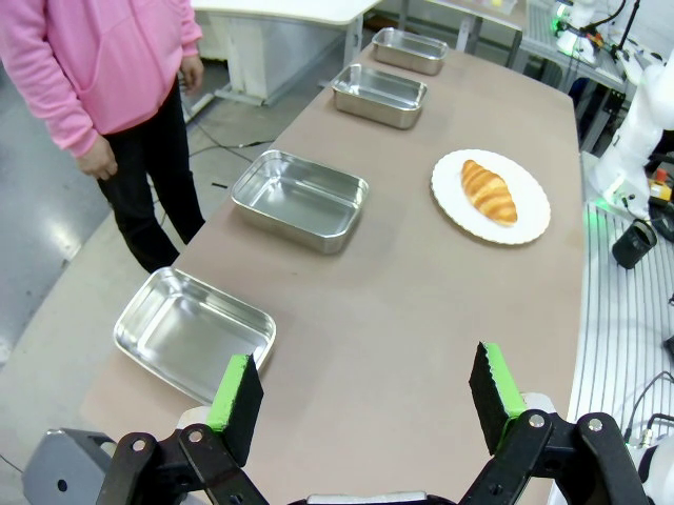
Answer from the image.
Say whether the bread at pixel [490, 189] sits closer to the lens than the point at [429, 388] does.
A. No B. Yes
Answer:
A. No
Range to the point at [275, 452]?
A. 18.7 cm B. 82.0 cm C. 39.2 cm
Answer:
C. 39.2 cm
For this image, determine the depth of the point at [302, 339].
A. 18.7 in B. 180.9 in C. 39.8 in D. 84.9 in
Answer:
A. 18.7 in
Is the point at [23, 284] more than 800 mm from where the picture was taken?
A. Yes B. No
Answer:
A. Yes
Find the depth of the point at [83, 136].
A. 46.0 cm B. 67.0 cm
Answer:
B. 67.0 cm
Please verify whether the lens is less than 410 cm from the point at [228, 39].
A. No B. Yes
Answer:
B. Yes
